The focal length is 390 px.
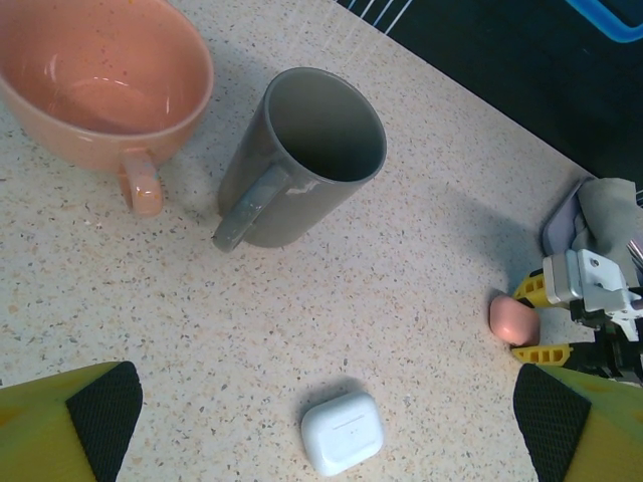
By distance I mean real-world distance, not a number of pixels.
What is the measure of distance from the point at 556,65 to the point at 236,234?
48.6 cm

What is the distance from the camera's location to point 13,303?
0.727 ft

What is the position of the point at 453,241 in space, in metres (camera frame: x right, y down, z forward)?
(0.139, 0.001, 0.411)

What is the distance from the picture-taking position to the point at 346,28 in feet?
1.50

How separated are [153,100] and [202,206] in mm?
84

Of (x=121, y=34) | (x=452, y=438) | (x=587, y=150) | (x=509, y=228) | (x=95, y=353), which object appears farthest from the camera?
(x=587, y=150)

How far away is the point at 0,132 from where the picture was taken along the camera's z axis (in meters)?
0.25

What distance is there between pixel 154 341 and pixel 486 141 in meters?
0.46

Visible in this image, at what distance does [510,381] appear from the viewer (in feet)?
1.24

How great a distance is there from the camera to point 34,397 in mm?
73

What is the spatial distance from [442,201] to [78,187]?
0.34 m

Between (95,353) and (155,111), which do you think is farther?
(155,111)

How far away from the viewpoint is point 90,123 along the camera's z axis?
270 mm

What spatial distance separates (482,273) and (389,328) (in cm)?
14.4

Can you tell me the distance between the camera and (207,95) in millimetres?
237

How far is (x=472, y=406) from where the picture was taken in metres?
0.35

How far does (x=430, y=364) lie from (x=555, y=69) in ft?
1.35

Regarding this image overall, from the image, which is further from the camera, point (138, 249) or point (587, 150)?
point (587, 150)

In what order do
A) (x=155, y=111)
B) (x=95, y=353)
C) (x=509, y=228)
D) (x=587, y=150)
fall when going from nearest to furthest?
(x=95, y=353) < (x=155, y=111) < (x=509, y=228) < (x=587, y=150)

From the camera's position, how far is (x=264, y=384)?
0.887ft

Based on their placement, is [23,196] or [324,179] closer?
[324,179]

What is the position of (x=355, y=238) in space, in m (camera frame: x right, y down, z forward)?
(0.030, -0.002, 0.352)

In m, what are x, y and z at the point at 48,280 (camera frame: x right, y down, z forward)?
(-0.164, 0.024, 0.233)
